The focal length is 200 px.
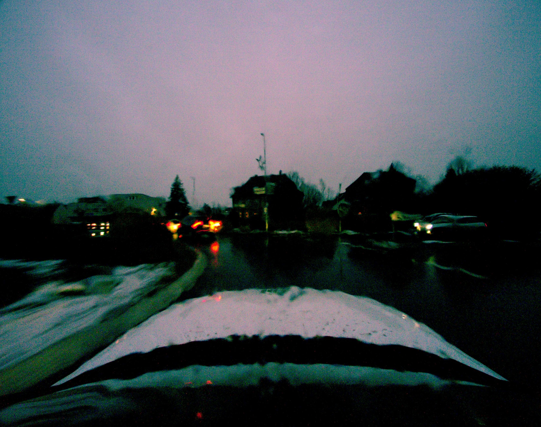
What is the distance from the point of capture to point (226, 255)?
7.36m

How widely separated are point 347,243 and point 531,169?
109 feet

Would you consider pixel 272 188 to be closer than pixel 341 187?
No

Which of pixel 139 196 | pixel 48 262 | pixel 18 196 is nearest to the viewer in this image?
pixel 48 262

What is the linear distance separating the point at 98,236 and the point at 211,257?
610 cm

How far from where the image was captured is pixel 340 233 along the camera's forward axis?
15.2 meters

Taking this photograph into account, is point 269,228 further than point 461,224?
Yes

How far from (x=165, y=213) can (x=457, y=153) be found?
61564 millimetres

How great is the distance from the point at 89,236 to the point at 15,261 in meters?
5.13

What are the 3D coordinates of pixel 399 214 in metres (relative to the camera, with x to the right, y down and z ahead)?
(6.26, 0.12, 10.10)

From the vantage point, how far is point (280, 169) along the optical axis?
687 inches

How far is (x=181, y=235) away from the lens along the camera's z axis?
738 centimetres

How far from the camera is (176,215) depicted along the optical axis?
49.3m

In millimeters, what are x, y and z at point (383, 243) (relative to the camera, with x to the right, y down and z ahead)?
(5325, 1485, 9837)

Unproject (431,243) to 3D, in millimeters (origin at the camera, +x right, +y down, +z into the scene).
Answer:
(7418, 1431, 9538)

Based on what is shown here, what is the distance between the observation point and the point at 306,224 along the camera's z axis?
16580 mm

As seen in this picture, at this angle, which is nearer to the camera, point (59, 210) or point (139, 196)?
point (139, 196)

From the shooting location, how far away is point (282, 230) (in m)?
17.8

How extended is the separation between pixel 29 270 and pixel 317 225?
1471cm

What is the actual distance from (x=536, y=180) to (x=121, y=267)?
40500mm

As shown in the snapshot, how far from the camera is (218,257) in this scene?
7.28 m

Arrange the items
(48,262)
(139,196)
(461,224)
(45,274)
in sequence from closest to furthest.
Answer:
(45,274) → (48,262) → (461,224) → (139,196)

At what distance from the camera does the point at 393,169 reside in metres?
20.6
